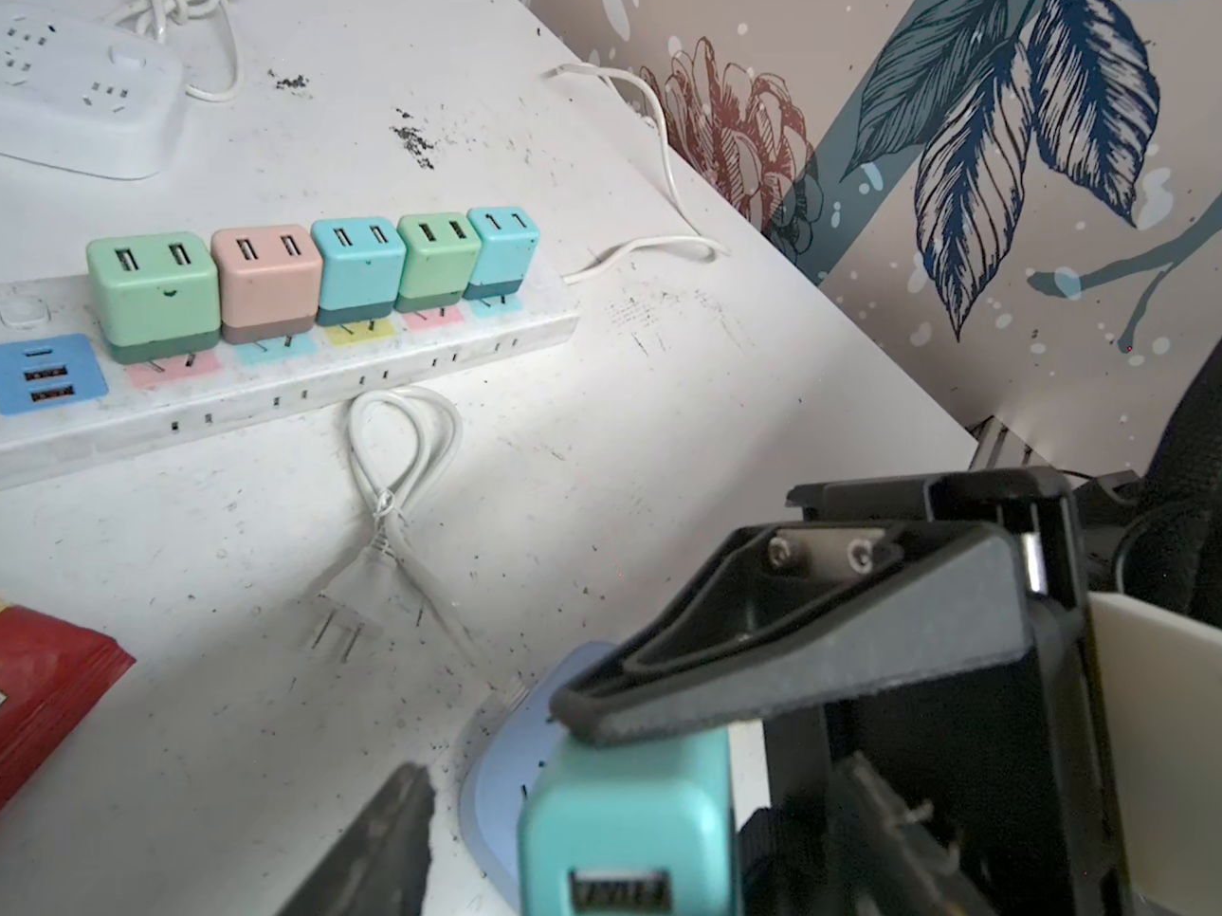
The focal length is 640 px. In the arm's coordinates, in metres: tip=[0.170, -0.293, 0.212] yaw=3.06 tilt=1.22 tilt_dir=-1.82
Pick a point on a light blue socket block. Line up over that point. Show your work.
Light blue socket block: pixel (628, 815)
Spot straight below the gripper: (622, 794)
Offset right in the image ≈ -0.007 m
Offset up in the image ≈ -0.007 m
Image right, in the arm's axes = (cos(yaw), sin(yaw)) = (cos(3.06), sin(3.06)) = (-0.997, 0.082)
Image up, in the arm's axes = (-sin(yaw), cos(yaw)) = (-0.082, -0.997)
Move = offset right * image right + offset up * image up = -0.007 * (-0.997, 0.082) + (-0.007) * (-0.082, -0.997) = (0.008, 0.006) m
Target = tip + move = (0.170, -0.293) + (0.008, 0.006) = (0.178, -0.287) m
Distance to move = sqrt(0.008^2 + 0.006^2) = 0.010 m
Already lined up (within 0.02 m)? 0.010 < 0.02, so yes
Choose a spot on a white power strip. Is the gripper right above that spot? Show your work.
White power strip: pixel (173, 400)
Spot straight below the gripper: (622, 794)
Offset right in the image ≈ -0.134 m
Offset up in the image ≈ 0.167 m
Image right, in the arm's axes = (cos(yaw), sin(yaw)) = (cos(3.06), sin(3.06)) = (-0.997, 0.082)
Image up, in the arm's axes = (-sin(yaw), cos(yaw)) = (-0.082, -0.997)
Move = offset right * image right + offset up * image up = -0.134 * (-0.997, 0.082) + 0.167 * (-0.082, -0.997) = (0.120, -0.177) m
Target = tip + move = (0.170, -0.293) + (0.120, -0.177) = (0.290, -0.470) m
Distance to move = sqrt(0.120^2 + (-0.177)^2) = 0.214 m
Lined up (within 0.02 m)? 0.214 >= 0.02, so no
